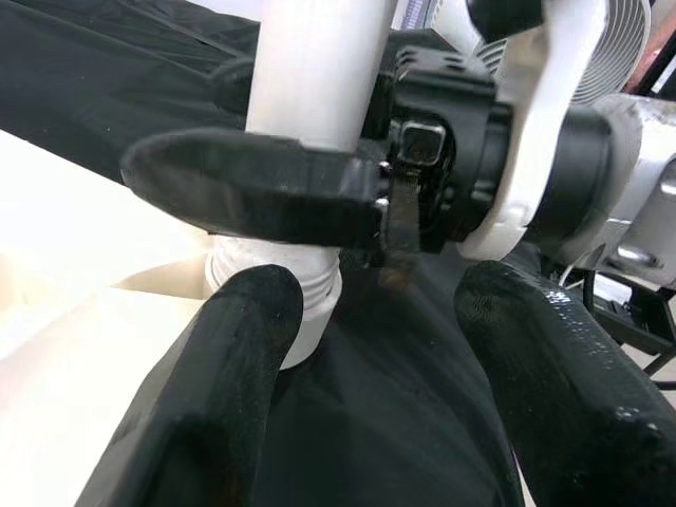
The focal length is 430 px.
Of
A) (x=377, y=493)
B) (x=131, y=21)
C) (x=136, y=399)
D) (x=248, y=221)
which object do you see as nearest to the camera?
(x=136, y=399)

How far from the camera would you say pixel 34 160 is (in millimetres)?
190

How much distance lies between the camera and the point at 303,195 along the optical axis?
99 mm

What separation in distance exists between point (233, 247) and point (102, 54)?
323 mm

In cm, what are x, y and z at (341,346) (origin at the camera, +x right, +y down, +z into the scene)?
(0.1, 4.4, 19.4)

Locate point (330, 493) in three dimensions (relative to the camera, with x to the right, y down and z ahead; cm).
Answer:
(-0.4, 8.4, 14.4)

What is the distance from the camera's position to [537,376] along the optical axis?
0.214 feet

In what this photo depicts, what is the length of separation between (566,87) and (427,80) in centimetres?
3.4

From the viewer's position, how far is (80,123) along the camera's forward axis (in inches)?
10.72

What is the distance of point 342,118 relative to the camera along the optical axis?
0.419ft

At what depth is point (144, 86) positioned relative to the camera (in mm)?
337

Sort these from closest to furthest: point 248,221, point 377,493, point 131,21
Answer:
point 248,221 → point 377,493 → point 131,21

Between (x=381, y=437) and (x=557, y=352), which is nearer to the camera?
(x=557, y=352)

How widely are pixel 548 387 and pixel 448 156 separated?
65mm

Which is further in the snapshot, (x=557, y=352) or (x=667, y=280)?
(x=667, y=280)

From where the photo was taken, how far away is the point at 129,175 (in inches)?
4.24

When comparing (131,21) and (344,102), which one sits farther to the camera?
(131,21)

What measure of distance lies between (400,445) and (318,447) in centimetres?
3.4

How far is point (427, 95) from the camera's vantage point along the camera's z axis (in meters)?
0.110

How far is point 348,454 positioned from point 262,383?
103mm

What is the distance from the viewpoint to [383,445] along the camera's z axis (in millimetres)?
164

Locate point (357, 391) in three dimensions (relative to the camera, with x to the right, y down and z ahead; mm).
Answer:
(7, 60, 180)

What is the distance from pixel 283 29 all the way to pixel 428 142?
0.172 feet
